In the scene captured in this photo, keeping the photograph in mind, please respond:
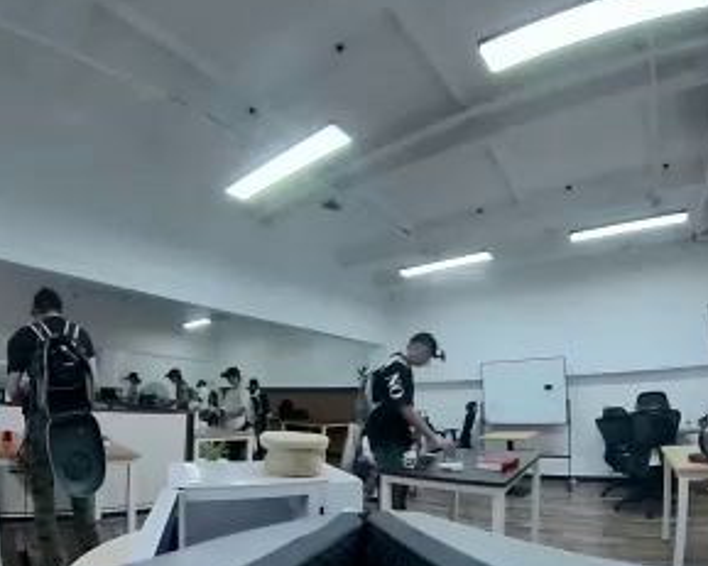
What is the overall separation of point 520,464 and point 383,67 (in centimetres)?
315.7

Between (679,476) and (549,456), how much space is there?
328.7cm

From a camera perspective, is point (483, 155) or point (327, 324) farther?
point (327, 324)

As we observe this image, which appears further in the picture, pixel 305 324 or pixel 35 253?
pixel 305 324

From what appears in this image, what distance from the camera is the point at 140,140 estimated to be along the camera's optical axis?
3.611 metres

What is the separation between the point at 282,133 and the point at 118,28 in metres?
1.748

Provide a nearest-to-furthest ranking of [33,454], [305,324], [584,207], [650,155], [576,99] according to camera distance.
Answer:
[33,454], [576,99], [650,155], [584,207], [305,324]

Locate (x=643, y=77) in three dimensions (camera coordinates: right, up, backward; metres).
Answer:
(2.185, 1.647, -2.252)

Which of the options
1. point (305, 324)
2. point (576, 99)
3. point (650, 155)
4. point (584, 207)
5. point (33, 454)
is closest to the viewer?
point (33, 454)

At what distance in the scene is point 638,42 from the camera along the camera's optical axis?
7.033 ft

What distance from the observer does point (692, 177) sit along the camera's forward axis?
3128 millimetres

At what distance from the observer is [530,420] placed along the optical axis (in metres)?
4.620

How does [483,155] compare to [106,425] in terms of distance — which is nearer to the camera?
[106,425]

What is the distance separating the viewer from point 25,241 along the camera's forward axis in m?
2.643

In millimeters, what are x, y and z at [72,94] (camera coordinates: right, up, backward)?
(-2649, 1846, -2894)

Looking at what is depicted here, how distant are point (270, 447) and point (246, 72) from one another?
122.42 inches

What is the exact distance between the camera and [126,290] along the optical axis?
3337 mm

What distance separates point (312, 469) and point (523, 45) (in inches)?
82.70

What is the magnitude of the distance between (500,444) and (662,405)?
7.094 ft

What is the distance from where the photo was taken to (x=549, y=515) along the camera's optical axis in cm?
304.4

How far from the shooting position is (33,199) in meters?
2.727

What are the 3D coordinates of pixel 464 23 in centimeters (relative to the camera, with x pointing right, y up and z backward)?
(76.6, 187.8, -234.7)

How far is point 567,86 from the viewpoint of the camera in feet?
8.686
